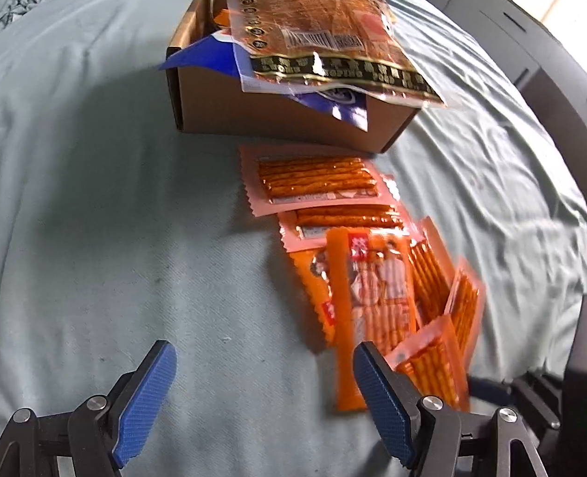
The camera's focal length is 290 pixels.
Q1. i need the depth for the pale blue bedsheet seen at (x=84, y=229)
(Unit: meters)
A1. 0.155 m.

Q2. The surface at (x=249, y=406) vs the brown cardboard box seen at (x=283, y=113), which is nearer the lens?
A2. The surface at (x=249, y=406).

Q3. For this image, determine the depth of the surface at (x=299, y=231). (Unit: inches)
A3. 7.4 in.

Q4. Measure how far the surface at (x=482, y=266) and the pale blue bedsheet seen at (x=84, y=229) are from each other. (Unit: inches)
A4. 12.7 in.

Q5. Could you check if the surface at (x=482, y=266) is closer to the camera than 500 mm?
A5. Yes.

